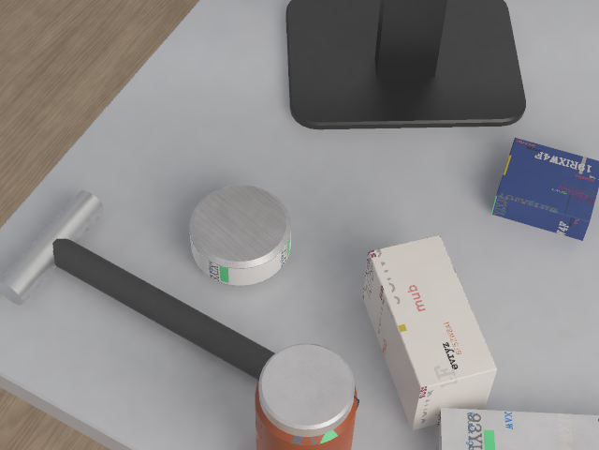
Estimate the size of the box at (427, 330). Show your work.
Real size ≈ 13.5 cm
Opposite edges: (396, 245), (457, 408)
Size in pixels = √((457 − 396)² + (408 − 245)²) = 174 px
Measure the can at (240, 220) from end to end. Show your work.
Real size ≈ 8.7 cm
Opposite edges: (240, 185), (240, 285)
Size in pixels = 285 − 185 = 100 px
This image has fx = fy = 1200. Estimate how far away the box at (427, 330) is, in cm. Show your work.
Distance from the camera = focal length × real size / size in pixels = 1200 × 13.5 / 174 = 93.1 cm
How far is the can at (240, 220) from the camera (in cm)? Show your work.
Distance from the camera = focal length × real size / size in pixels = 1200 × 8.7 / 100 = 104.4 cm
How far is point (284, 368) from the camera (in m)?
0.805
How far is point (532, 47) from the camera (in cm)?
116.8
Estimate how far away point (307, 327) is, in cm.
98.4
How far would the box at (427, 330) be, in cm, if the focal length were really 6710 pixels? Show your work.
Distance from the camera = focal length × real size / size in pixels = 6710 × 13.5 / 174 = 520.6 cm
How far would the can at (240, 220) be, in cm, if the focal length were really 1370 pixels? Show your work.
Distance from the camera = focal length × real size / size in pixels = 1370 × 8.7 / 100 = 119.2 cm
